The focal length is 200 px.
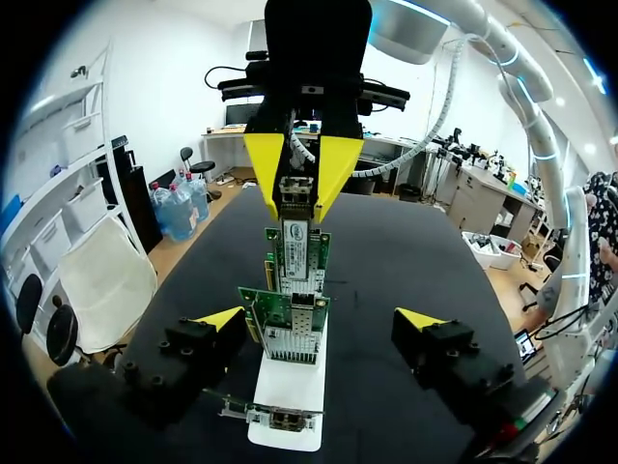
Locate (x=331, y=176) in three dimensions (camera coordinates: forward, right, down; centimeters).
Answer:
(12.0, 0.8, -3.6)

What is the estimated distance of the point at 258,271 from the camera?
0.347 metres

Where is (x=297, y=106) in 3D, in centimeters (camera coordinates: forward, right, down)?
(14.8, -1.8, -11.0)

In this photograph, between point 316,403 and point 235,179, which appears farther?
point 235,179

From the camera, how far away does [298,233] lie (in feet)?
0.407

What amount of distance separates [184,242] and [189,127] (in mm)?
1522

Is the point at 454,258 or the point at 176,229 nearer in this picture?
the point at 454,258

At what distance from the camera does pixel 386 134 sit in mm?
2440

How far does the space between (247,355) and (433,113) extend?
126.62 inches

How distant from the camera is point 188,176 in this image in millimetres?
1559

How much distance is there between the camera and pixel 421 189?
93.81 inches

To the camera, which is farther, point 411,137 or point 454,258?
point 411,137

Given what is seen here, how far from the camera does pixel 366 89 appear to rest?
0.461ft

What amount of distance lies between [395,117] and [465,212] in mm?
1648

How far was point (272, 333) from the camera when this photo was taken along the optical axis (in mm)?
166

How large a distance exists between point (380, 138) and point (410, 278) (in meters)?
2.228

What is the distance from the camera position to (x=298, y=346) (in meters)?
0.177

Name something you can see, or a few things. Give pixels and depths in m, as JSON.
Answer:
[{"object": "optical module", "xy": [296, 189], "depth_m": 0.115}]
